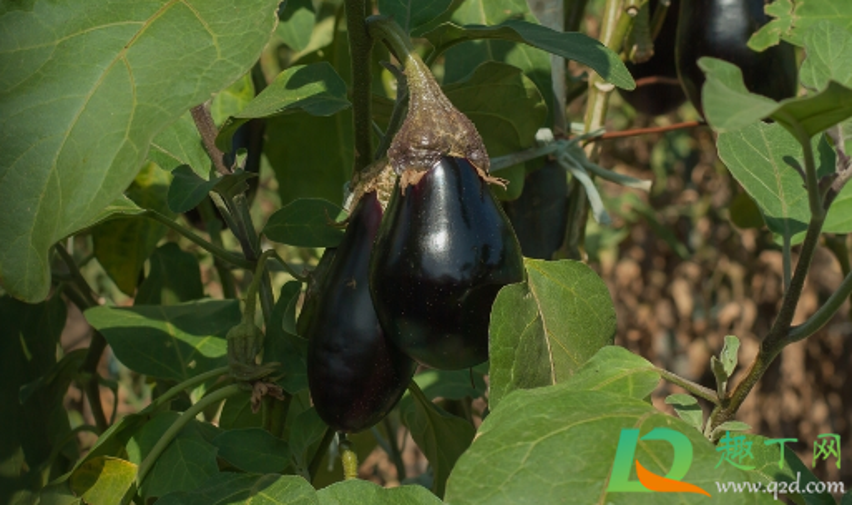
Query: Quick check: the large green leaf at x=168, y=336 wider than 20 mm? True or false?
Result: true
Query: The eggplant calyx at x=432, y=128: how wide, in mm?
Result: 63 mm
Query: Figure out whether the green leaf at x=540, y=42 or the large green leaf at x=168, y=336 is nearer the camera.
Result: the green leaf
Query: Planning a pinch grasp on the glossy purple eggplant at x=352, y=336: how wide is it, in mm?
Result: 62 mm
